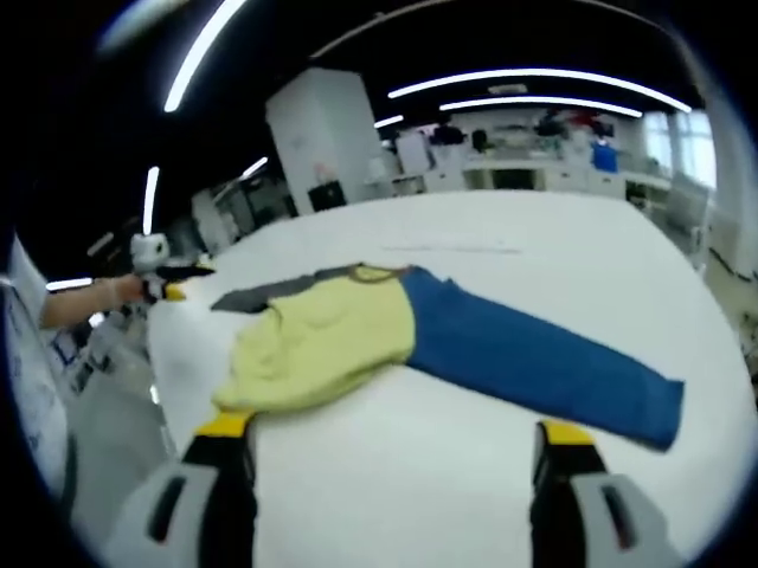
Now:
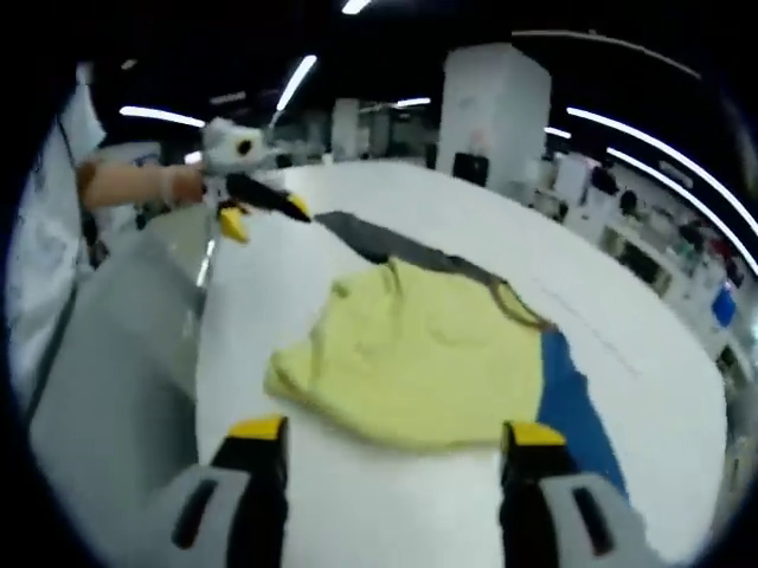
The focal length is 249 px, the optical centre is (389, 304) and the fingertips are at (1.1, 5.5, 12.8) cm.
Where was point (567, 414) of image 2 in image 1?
[448, 314]
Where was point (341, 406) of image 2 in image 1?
[268, 401]
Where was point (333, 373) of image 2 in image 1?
[249, 383]
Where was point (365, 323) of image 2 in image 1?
[259, 345]
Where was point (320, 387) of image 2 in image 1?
[248, 398]
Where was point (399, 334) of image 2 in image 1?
[284, 339]
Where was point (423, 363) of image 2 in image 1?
[310, 348]
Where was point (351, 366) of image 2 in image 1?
[261, 375]
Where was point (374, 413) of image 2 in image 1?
[291, 393]
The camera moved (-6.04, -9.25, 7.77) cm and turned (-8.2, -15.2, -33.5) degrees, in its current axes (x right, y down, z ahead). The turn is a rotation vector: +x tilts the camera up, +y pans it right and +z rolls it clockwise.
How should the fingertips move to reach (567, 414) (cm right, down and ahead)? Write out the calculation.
Same point in image 1: (448, 314)
Lens distortion: too large to triangulate
Estimated depth ≈ 20.7 cm
Right of the camera ≈ 20.1 cm
Down from the camera ≈ 12.5 cm
Offset = (right, down, depth) - fingertips = (20.1, 12.5, 20.7) - (1.1, 5.5, 12.8) = (19.0, 7.0, 7.9) cm
Between the fingers? no
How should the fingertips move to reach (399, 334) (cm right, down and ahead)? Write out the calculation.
Same point in image 1: (284, 339)
Lens distortion: small
With the camera's turn undone = (284, 339) rotated by (8.2, 15.2, 33.5) degrees = (360, 262)
Parallax in y = 262 - 334 = -72 px
Pixels from centre = 262 - 304 = -42 px
Depth = (focal length * move down - pixels from centre * move ahead) / parallax = (249 * (-9.25) - (-42) * 7.77) / (-72) = (-2303.25 - (-326.34)) / (-72) = -1976.91 / (-72) = 27.5 cm
Right of the camera = (x - centre x) * depth / focal length = (399 - 389) * 27.5 / 249 = 1.1 cm
Down from the camera = (y - centre y) * depth / focal length = (334 - 304) * 27.5 / 249 = 3.3 cm
Offset = (right, down, depth) - fingertips = (1.1, 3.3, 27.5) - (1.1, 5.5, 12.8) = (0.0, -2.2, 14.7) cm
Between the fingers? no
